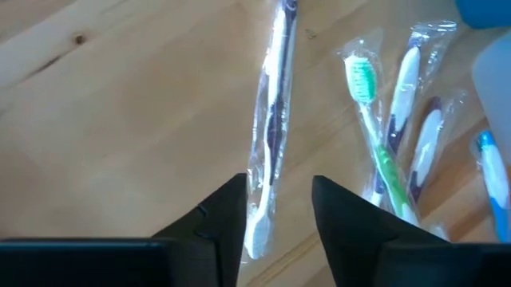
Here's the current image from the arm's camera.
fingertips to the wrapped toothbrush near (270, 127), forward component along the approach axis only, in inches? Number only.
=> 2.8
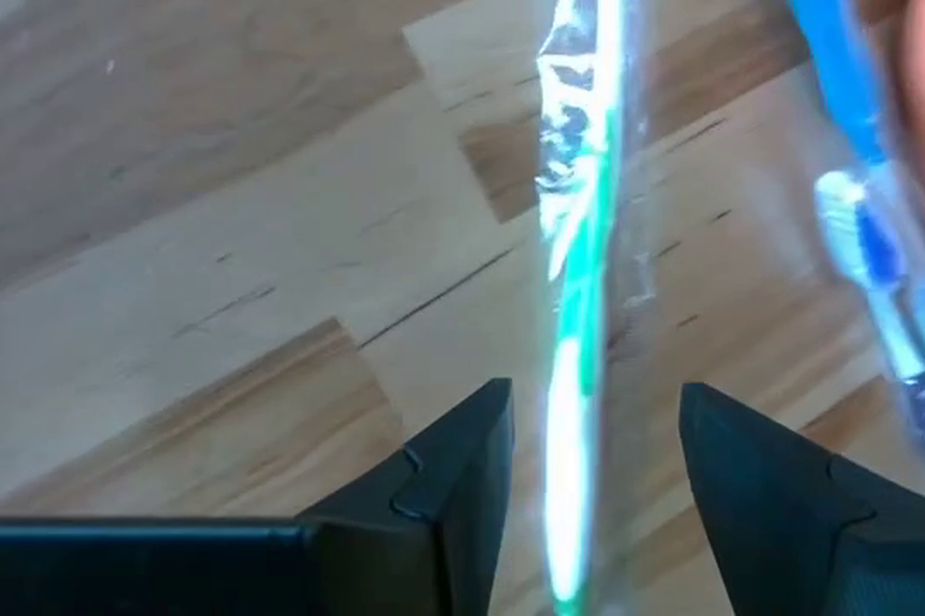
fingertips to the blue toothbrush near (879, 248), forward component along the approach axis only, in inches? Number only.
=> 1.4
